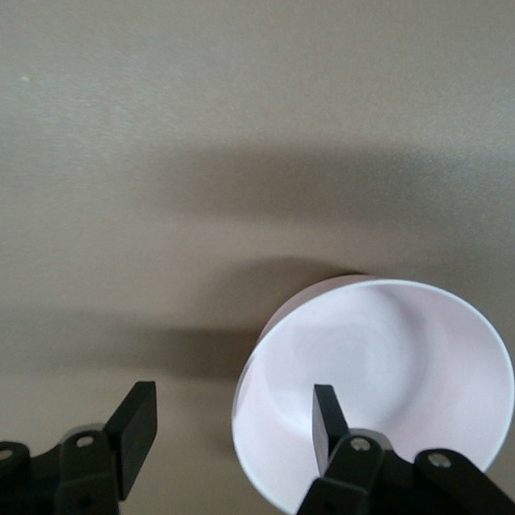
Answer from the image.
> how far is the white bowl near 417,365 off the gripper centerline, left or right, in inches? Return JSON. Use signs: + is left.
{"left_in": -3.6}
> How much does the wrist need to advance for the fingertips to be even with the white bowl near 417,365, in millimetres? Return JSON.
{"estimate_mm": 48}
